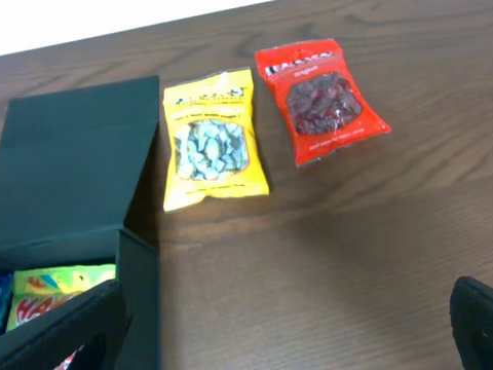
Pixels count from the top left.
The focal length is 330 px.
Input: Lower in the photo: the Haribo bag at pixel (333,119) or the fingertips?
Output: The fingertips
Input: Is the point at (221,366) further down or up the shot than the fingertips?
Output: Down
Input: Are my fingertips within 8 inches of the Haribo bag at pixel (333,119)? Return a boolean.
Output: False
